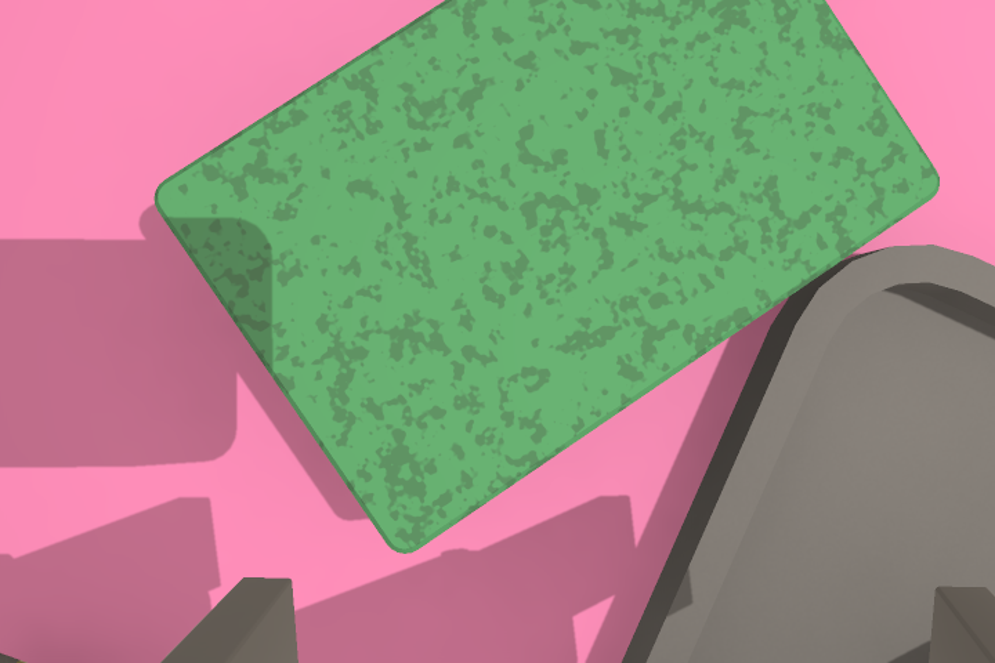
The sponge lies ahead of the gripper tips, along the gripper axis, by 0.044 m.
The alignment correction needed for the sponge in the gripper's frame is 0.012 m to the left and 0.047 m up.
Pixel (528, 550) is located 0.067 m from the end effector's fingertips.
According to the wrist camera, pixel (921, 397) sits relative to the claw's center line at 0.011 m up.
The forward offset of pixel (62, 526) from the gripper's fingertips along the gripper's pointing direction is 0.055 m.
The approach depth from the fingertips to pixel (921, 397) is about 0.072 m.
I need to move sideways to line up with pixel (921, 397), and the move is 0.062 m to the right.
